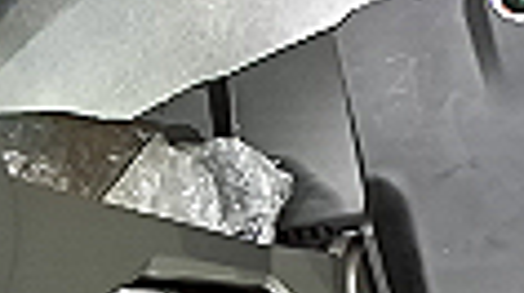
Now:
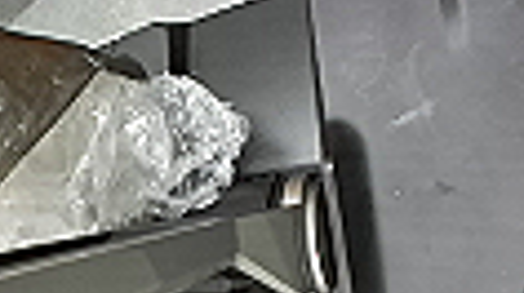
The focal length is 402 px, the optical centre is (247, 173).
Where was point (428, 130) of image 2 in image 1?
[474, 184]
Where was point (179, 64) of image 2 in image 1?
[223, 120]
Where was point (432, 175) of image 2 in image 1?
[482, 230]
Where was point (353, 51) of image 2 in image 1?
[387, 104]
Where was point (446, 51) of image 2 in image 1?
[486, 99]
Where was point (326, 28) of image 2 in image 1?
[358, 82]
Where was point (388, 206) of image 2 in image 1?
[438, 264]
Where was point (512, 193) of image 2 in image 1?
out of view
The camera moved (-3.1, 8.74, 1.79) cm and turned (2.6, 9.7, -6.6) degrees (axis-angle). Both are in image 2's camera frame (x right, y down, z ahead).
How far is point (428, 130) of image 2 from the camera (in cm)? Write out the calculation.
In image 1: (474, 184)
Lens distortion: small
With the camera's turn undone = (474, 184) rotated by (-2.6, -9.7, 6.6) degrees = (389, 221)
Disparity in y = 221 - 130 = 91 px
Pixels from centre = 221 - 173 = 48 px
Depth = (focal length * move down - pixels from centre * move ahead) / disparity = (402 * 8.74 - 48 * 1.79) / 91 = (3513.48 - 85.92) / 91 = 3427.56 / 91 = 37.7 cm
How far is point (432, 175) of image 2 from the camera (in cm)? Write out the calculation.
In image 1: (482, 230)
Lens distortion: small
With the camera's turn undone = (482, 230) rotated by (-2.6, -9.7, 6.6) degrees = (392, 265)
Disparity in y = 265 - 175 = 90 px
Pixels from centre = 265 - 173 = 92 px
Depth = (focal length * move down - pixels from centre * move ahead) / disparity = (402 * 8.74 - 92 * 1.79) / 90 = (3513.48 - 164.68) / 90 = 3348.8 / 90 = 37.2 cm
